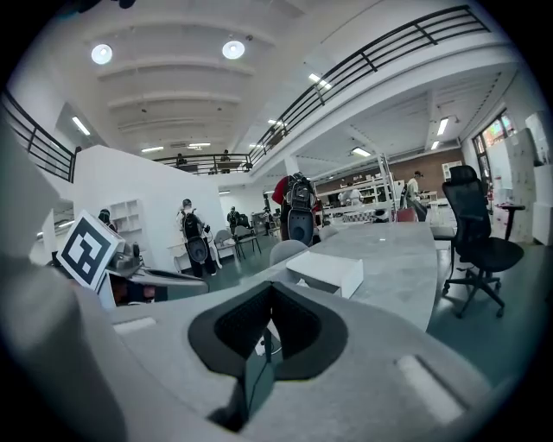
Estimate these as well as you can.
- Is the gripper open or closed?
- It looks closed or nearly closed.
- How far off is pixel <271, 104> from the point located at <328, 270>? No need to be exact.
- They're about 4.7 m apart.
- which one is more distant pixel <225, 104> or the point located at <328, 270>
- Probably pixel <225, 104>.
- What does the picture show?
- A fisheye view of a large white workshop or office with a mezzanine railing, people wearing backpacks, a grey table, and a black office chair, with a gripper in the foreground.
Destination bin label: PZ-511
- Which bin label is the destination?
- PZ-511
